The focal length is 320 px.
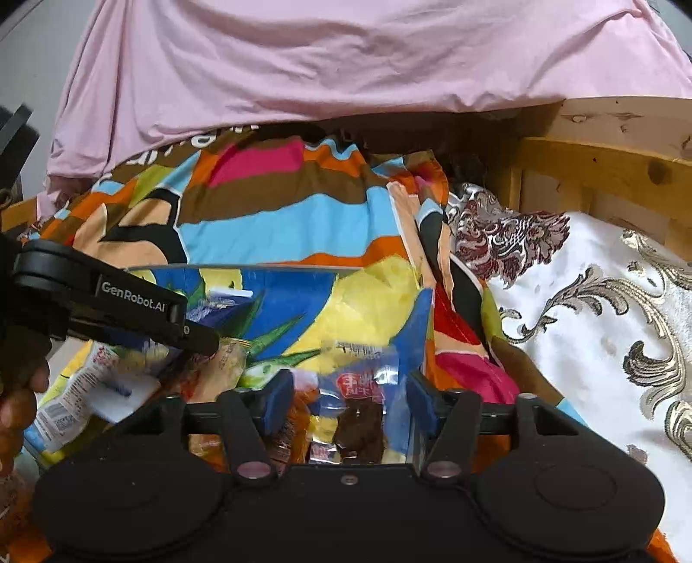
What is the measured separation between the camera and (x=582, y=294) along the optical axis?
17.0 cm

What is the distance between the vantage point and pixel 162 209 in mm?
395

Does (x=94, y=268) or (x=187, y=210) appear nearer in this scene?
(x=94, y=268)

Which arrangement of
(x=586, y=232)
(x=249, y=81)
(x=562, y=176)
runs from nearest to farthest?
(x=586, y=232) → (x=562, y=176) → (x=249, y=81)

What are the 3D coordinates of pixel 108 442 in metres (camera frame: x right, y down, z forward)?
(-0.055, 0.033, 0.053)

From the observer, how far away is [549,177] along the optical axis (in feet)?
1.21

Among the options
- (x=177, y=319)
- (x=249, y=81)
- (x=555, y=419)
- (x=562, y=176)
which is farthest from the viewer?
(x=249, y=81)

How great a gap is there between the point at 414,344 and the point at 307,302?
4.72 inches

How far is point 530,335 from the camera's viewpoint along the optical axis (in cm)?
19.6

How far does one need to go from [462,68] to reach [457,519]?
1.705ft

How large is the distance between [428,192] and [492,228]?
10.7cm

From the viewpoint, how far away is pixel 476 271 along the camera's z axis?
29.4 centimetres

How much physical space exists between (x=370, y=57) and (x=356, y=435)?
49.2cm

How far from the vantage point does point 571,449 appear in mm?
54

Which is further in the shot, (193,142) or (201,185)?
(193,142)

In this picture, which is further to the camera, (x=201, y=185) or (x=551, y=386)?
(x=201, y=185)

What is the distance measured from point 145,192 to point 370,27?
1.394 feet

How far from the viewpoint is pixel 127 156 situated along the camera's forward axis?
54.0 cm

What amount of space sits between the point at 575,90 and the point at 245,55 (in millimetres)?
558

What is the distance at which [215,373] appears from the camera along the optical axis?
181 mm

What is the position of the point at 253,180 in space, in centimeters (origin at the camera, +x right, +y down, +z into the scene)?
(-13.0, -16.0, 40.4)

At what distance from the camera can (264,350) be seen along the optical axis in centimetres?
25.1

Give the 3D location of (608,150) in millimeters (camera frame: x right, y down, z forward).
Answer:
(271, -155, 230)
